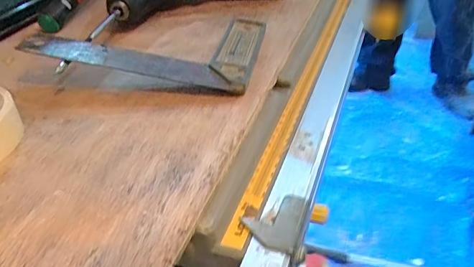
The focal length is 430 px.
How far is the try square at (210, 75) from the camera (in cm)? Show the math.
Endpoints: (23, 39), (249, 82)
Real span ≈ 20.5 cm
Apparent span = √((249 − 23)² + (82 − 39)²) = 230 px
Distance from the camera = focal length × real span ÷ apparent span = 430 × 20.5 ÷ 230 = 38.3 cm
